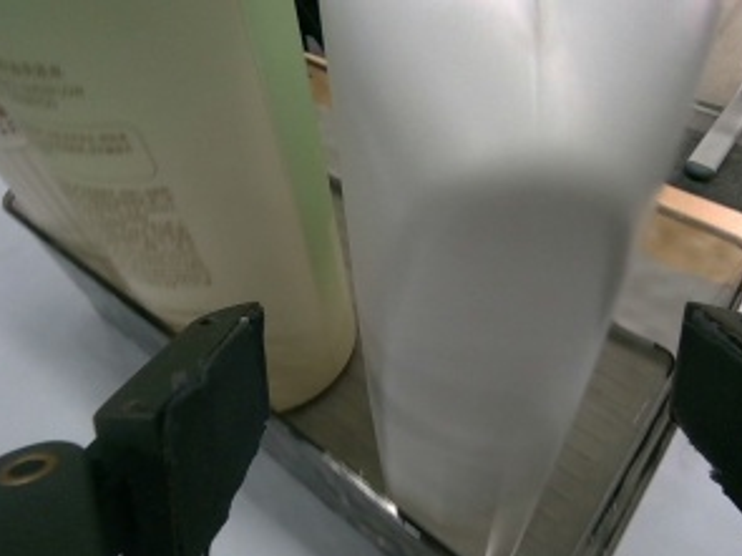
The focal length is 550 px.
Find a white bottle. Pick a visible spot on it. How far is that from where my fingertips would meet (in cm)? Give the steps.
Where the fingertips would meet: at (464, 333), depth ≈ 11.2 cm
White bottle: at (149, 91), depth ≈ 12.0 cm
Ahead = object depth − fingertip depth = 12.0 − 11.2 = 0.8 cm
Right of the fingertips ≈ -6.9 cm
Down from the fingertips ≈ -5.3 cm
Total distance = √(ahead² + right² + down²) = √(0.8² + (-6.9)² + (-5.3)²) = 8.7 cm
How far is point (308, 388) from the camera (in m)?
0.234
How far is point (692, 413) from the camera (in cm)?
9.1
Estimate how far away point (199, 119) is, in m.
0.128
